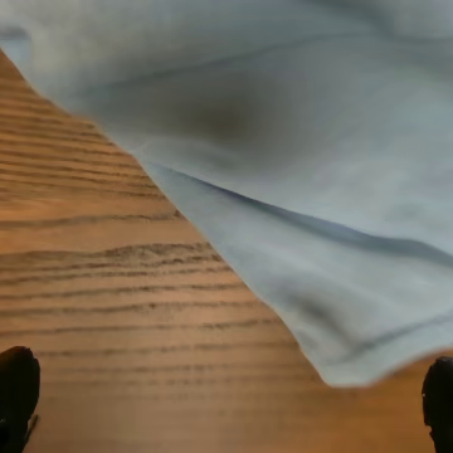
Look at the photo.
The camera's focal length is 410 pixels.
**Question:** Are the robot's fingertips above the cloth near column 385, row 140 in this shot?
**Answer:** Nope

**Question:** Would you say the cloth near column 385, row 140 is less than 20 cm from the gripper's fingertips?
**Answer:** Yep

